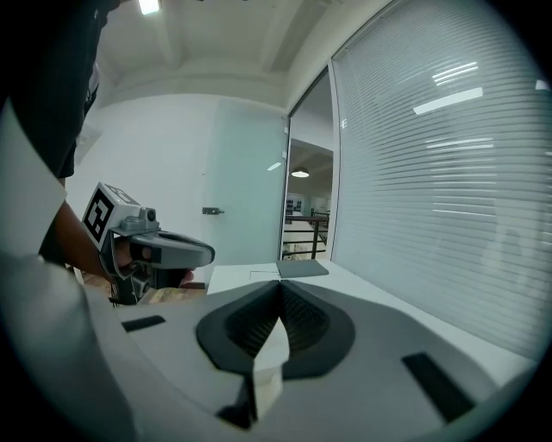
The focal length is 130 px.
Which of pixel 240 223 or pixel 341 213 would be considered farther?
pixel 240 223

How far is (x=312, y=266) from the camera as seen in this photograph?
1.905ft

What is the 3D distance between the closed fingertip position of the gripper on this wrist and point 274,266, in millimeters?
507

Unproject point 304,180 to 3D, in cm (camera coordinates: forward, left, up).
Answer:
(344.0, -68.1, 102.2)

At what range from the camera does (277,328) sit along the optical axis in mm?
244

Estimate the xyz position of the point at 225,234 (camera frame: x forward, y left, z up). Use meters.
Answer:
(1.292, 0.559, -0.169)

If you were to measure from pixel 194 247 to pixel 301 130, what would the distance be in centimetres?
208.3

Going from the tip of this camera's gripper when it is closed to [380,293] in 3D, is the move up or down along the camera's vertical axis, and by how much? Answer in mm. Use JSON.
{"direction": "down", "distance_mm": 217}

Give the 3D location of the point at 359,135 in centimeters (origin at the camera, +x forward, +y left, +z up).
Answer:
(52.7, -40.3, 41.9)

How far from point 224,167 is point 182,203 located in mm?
574

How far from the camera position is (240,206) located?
1322 mm

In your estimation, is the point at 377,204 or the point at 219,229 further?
the point at 219,229

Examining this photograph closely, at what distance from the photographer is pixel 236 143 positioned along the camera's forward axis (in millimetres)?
1238

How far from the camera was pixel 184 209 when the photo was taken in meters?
1.154

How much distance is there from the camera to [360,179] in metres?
0.546

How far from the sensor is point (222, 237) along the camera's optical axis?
1283mm

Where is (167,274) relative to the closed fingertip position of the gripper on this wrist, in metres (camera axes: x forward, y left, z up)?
(0.039, 0.155, -0.028)

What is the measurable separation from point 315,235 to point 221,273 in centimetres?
173.3

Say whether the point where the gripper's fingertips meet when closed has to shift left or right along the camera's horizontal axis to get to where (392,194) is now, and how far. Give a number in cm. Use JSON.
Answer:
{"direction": "right", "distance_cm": 43.9}

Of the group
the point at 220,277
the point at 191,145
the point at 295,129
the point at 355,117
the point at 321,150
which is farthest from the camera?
the point at 321,150

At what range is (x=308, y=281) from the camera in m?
0.456

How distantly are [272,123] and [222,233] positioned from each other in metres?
1.392

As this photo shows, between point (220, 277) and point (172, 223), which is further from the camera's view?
point (172, 223)

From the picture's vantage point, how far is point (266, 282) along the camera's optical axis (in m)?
0.103

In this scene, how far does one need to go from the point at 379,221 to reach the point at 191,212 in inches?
58.71

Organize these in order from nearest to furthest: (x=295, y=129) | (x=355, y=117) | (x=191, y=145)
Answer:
(x=355, y=117), (x=191, y=145), (x=295, y=129)

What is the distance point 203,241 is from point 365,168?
145.1 centimetres
